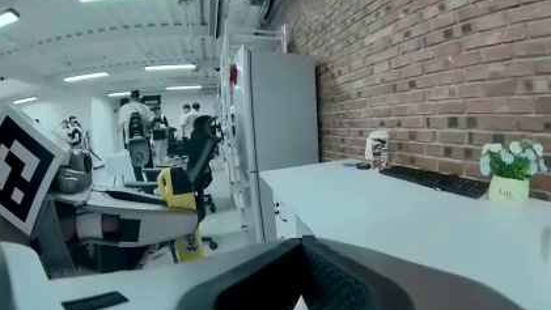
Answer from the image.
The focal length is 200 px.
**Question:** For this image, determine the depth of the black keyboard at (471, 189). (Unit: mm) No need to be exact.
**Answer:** about 490 mm

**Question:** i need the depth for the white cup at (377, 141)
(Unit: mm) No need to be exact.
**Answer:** about 859 mm

